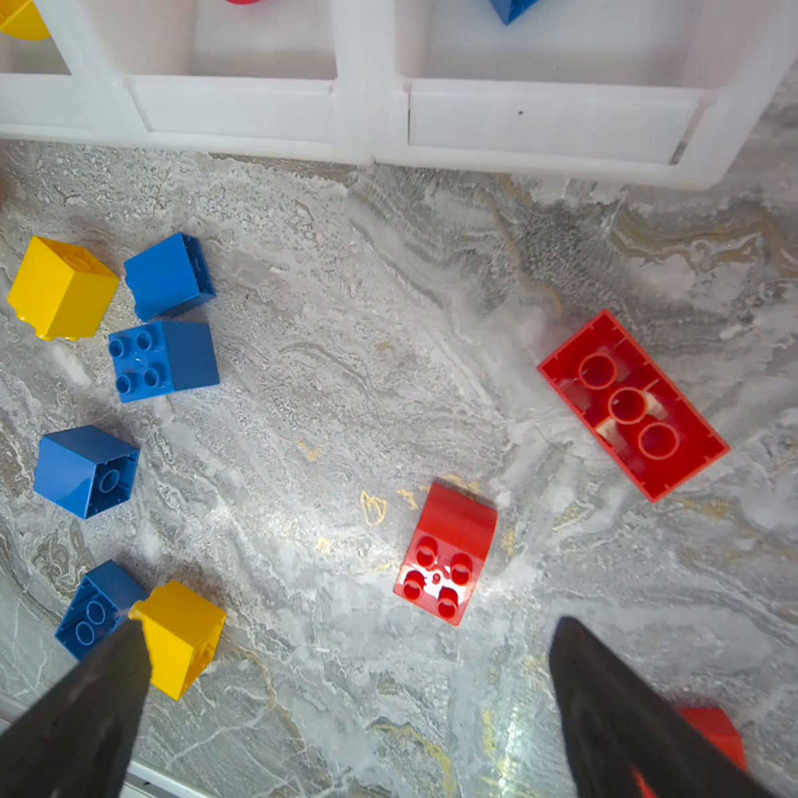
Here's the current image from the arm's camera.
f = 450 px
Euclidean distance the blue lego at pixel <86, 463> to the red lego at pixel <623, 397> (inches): 10.0
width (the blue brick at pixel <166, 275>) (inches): 1.7
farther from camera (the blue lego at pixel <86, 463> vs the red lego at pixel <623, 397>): blue lego
